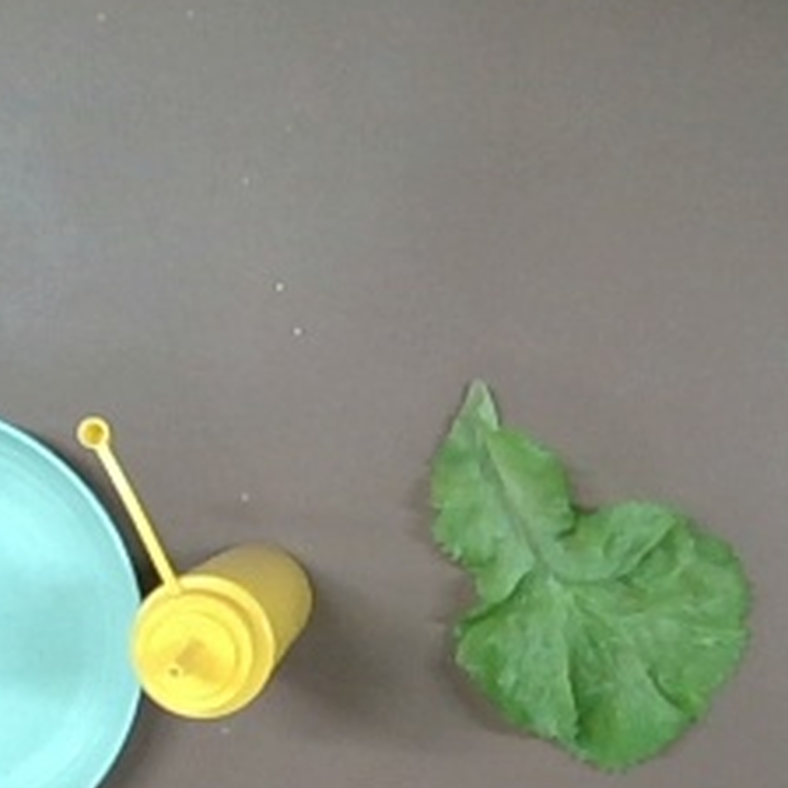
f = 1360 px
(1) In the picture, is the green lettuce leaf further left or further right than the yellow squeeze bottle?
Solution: right
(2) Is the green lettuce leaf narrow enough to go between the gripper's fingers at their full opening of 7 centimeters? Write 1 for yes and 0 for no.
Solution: 0
